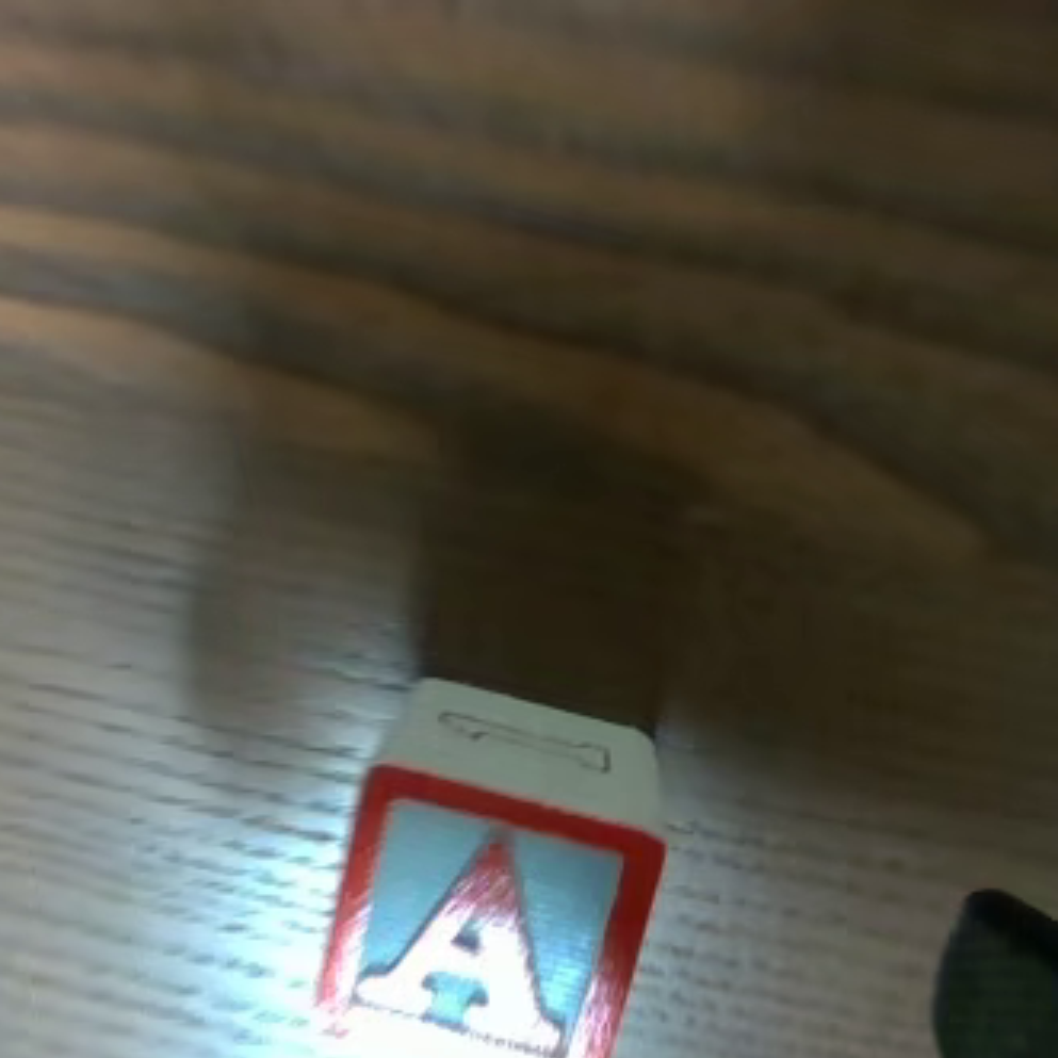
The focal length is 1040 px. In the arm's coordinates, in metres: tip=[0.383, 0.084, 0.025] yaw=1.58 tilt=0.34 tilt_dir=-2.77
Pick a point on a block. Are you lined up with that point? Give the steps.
Block: at (506, 858)
Spot straight below the gripper: (441, 924)
Gap right in the picture ≈ 0.006 m
Gap up in the picture ≈ 0.007 m
Picture right, in the arm's axes = (cos(yaw), sin(yaw)) = (cos(1.58), sin(1.58)) = (-0.009, 1.000)
Picture up, in the arm's axes = (-sin(yaw), cos(yaw)) = (-1.000, -0.009)
Move = gap right · picture right + gap up · picture up = 0.006 · (-0.009, 1.000) + 0.007 · (-1.000, -0.009) = (-0.007, 0.006) m
Target = tip + move = (0.383, 0.084) + (-0.007, 0.006) = (0.376, 0.090) m
Length of the move = √((-0.007)² + 0.006²) = 0.009 m
Lined up (within 0.02 m)? 0.009 < 0.02, so yes
